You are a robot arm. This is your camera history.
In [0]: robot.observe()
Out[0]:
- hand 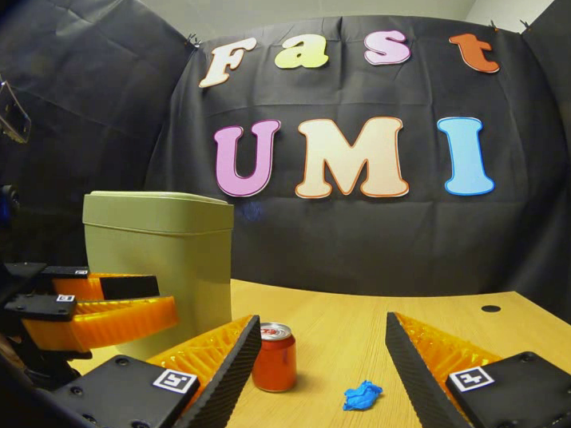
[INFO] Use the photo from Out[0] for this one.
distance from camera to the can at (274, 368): 25.6 centimeters.
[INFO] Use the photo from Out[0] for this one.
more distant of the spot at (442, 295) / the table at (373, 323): The spot at (442, 295).
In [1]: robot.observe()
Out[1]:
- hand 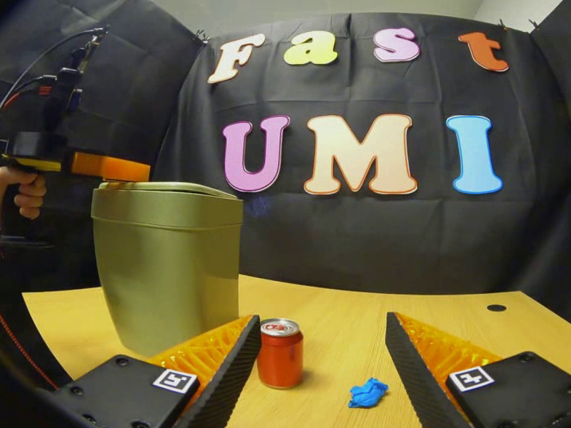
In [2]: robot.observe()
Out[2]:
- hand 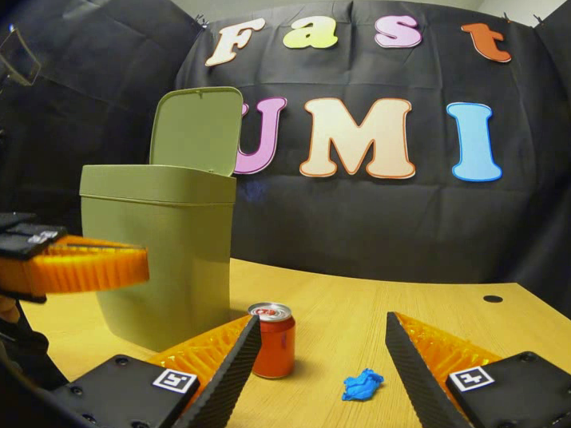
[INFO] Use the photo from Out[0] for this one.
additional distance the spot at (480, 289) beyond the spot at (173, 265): 30.6 centimeters.
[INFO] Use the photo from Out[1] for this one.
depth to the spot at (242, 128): 95.0 centimeters.
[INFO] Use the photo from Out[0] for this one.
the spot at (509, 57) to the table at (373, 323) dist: 124.1 centimeters.
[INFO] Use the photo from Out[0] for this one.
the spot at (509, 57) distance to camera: 52.1 centimeters.
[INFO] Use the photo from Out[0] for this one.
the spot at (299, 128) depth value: 83.9 centimeters.
